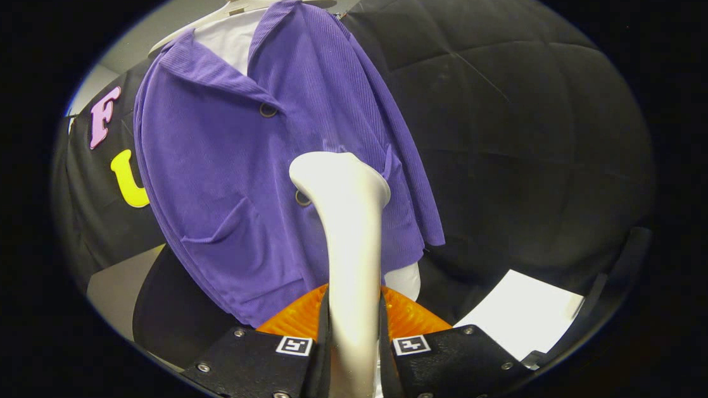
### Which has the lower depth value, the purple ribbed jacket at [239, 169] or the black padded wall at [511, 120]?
The purple ribbed jacket.

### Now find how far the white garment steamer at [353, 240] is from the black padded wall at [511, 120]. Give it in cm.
59.2 centimeters.

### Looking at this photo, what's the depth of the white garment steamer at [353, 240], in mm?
125 millimeters.

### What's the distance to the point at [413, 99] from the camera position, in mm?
668 millimeters.

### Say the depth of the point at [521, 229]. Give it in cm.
50.3 centimeters.

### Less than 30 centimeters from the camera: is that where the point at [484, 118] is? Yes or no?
No.

